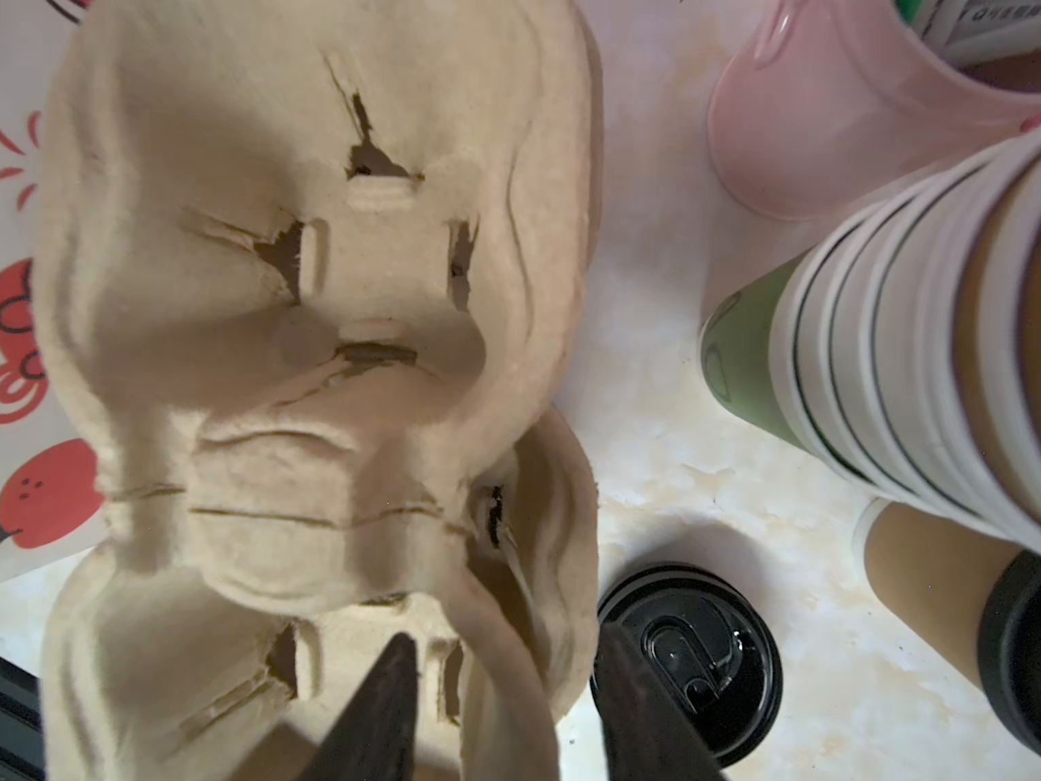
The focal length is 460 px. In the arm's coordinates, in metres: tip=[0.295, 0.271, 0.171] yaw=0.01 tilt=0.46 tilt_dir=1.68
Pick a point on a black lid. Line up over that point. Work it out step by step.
Black lid: pixel (703, 639)
Where the gripper would land: (525, 491)
Gap right in the image ≈ 0.091 m
Gap up in the image ≈ -0.068 m
Image right, in the arm's axes = (cos(yaw), sin(yaw)) = (cos(0.01), sin(0.01)) = (1.000, 0.010)
Image up, in the arm's axes = (-sin(yaw), cos(yaw)) = (-0.010, 1.000)
Move = gap right × image right + gap up × image up = 0.091 × (1.000, 0.010) + (-0.068) × (-0.010, 1.000) = (0.092, -0.067) m
New position = tip + move = (0.295, 0.271) + (0.092, -0.067) = (0.387, 0.204) m
Length of the move = √(0.092² + (-0.067)²) = 0.114 m
Lined up before the move (within 0.02 m)? 0.114 ≥ 0.02, so no
